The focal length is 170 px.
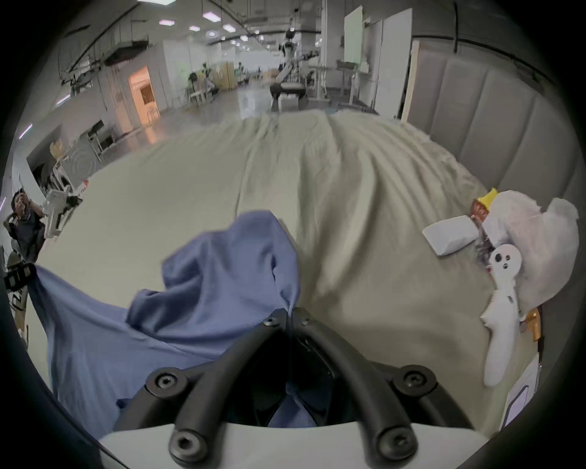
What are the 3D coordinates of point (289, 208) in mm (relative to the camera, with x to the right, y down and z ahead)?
(-4, -34, 218)

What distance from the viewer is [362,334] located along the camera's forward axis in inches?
5.11

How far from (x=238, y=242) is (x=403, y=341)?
0.195 metres

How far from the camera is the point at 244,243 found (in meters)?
0.176

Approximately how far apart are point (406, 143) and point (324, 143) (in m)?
0.224

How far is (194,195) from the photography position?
0.251m

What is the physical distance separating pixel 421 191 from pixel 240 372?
1.051 ft

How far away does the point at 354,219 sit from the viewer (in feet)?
0.660

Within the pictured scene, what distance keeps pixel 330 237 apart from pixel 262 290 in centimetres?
9.3

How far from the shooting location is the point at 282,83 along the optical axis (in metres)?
2.480

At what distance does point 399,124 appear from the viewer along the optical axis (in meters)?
0.460

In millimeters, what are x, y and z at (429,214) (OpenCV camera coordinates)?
(200, -30, 203)

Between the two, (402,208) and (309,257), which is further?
(402,208)

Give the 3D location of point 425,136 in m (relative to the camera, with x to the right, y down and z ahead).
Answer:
(0.424, -0.316, 0.393)

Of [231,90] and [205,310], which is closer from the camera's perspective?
[205,310]

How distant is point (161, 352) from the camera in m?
0.111

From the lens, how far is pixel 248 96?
11.420 ft

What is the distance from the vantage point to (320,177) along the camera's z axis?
257 mm

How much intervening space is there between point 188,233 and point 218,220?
45 millimetres

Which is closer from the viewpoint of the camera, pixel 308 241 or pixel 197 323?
pixel 197 323

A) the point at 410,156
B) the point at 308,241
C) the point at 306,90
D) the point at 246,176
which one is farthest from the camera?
the point at 306,90

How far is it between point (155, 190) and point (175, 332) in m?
0.294

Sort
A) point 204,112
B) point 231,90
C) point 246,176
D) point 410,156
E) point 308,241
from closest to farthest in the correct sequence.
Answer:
point 308,241
point 246,176
point 410,156
point 204,112
point 231,90
